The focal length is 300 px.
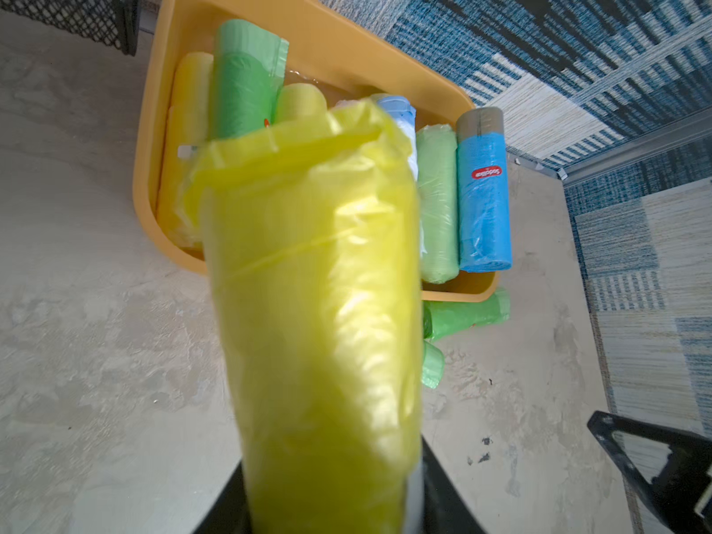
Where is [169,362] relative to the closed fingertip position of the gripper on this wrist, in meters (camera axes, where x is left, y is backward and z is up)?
(0.133, -0.120, -0.018)

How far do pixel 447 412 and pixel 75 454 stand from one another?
0.336 m

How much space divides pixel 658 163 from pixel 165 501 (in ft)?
2.722

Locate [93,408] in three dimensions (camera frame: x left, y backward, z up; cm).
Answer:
(17.3, -18.9, -8.7)

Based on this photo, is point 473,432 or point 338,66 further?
point 473,432

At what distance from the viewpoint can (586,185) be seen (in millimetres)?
653

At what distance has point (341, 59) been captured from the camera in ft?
1.008

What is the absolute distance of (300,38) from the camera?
28.2cm

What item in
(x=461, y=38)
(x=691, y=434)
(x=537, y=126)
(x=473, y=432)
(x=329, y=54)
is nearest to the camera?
(x=691, y=434)

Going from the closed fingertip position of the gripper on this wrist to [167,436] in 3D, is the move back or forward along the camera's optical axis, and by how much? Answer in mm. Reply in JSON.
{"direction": "forward", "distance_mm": 112}

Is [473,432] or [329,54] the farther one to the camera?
[473,432]

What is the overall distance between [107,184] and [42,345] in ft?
0.365

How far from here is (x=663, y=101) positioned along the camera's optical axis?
476 mm

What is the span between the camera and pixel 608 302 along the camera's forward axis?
2.036ft

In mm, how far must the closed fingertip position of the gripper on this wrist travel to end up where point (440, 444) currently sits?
300

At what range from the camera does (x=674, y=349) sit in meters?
0.546

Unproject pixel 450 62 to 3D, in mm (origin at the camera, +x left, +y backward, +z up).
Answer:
(-117, -373, 239)

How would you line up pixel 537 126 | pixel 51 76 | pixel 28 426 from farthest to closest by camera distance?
pixel 537 126
pixel 51 76
pixel 28 426

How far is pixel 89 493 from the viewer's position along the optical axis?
182 mm

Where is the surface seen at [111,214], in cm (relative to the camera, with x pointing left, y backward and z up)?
(18.2, -21.1, 3.7)

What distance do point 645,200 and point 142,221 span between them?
2.553 ft

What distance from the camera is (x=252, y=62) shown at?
20.2 centimetres

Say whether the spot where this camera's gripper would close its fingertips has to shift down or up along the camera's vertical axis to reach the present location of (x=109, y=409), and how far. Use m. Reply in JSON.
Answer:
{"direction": "down", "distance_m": 0.042}

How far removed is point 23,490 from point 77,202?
17.0 centimetres

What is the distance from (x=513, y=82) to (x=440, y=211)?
26.6 centimetres

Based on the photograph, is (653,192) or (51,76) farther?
(653,192)

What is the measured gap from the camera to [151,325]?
213 mm
